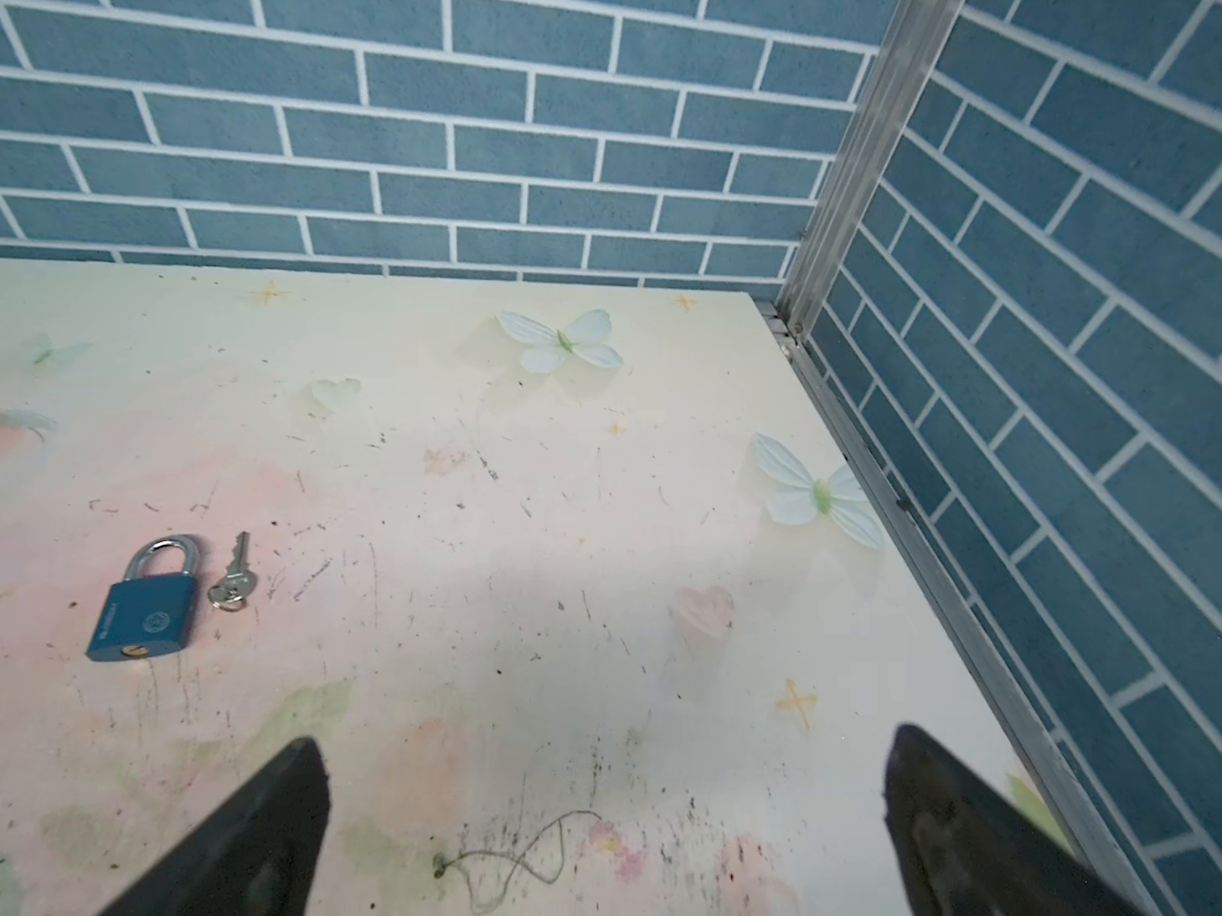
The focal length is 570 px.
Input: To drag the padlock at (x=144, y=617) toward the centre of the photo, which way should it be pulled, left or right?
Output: right
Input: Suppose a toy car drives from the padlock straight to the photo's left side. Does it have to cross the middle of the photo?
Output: no
